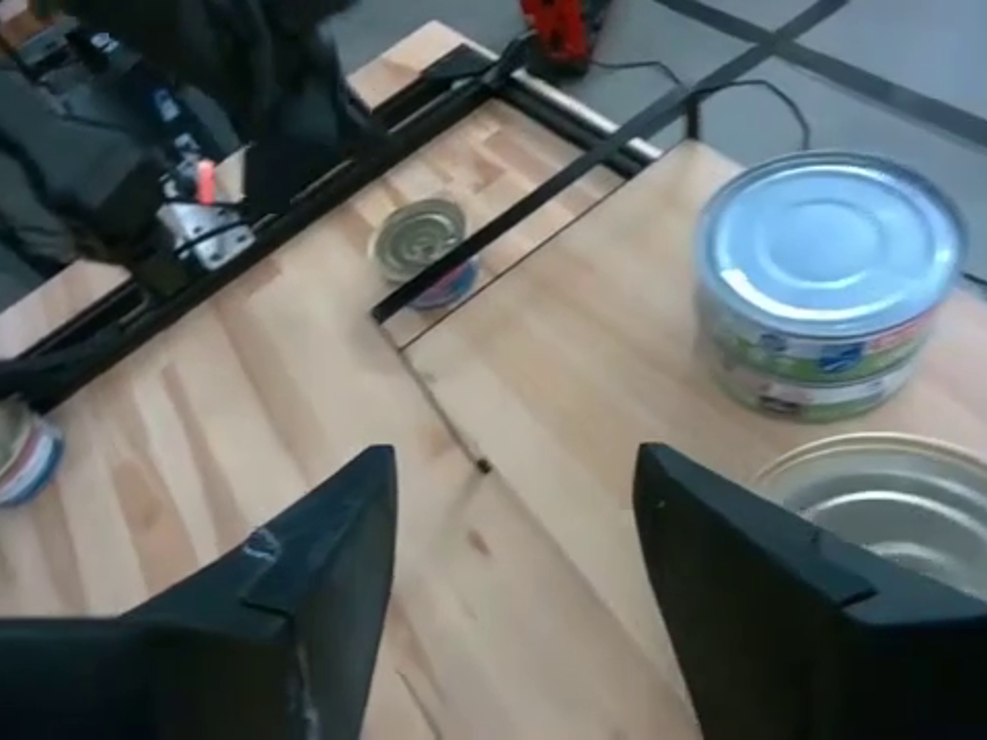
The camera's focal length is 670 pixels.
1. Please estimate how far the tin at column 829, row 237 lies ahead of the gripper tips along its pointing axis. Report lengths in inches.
5.6 in
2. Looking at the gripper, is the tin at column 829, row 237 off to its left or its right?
Right
